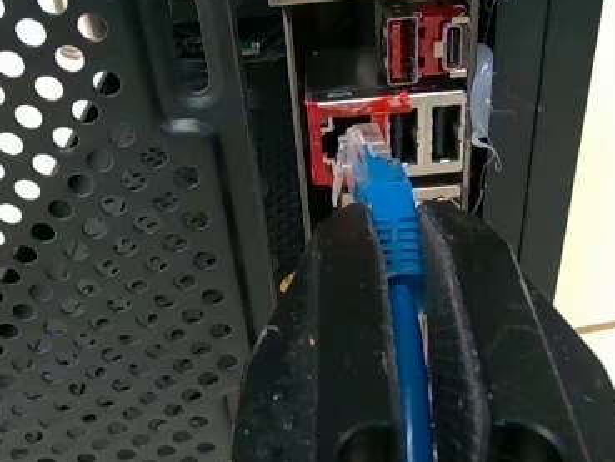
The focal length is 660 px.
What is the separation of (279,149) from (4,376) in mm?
88

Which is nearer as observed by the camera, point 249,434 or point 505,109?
point 249,434

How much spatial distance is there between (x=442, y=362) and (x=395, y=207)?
3.4 centimetres

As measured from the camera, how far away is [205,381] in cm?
16.8

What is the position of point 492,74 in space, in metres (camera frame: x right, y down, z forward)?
(0.036, -0.031, 0.126)

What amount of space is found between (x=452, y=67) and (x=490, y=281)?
6.5 cm

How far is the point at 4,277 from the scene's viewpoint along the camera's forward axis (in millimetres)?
145

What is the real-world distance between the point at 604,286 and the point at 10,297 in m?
0.206

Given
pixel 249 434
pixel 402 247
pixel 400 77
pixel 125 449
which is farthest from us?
pixel 125 449

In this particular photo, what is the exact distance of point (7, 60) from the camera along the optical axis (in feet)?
0.376

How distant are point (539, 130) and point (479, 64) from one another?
0.020 meters

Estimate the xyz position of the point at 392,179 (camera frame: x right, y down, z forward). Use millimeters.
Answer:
(14, -9, 108)

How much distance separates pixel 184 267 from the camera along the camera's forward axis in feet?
0.478

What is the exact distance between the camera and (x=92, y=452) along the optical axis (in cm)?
17.9

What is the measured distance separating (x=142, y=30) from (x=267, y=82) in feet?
0.082

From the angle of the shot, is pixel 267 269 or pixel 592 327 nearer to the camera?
pixel 267 269

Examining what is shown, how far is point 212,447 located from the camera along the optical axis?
182 mm

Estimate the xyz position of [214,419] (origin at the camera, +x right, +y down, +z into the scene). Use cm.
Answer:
(-2.4, 4.8, 17.5)

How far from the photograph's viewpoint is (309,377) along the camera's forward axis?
64 millimetres

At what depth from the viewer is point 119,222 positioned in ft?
0.452

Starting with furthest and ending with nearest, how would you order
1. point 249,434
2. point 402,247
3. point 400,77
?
1. point 400,77
2. point 402,247
3. point 249,434

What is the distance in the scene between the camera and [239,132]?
5.06 inches

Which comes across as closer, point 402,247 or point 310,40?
point 402,247
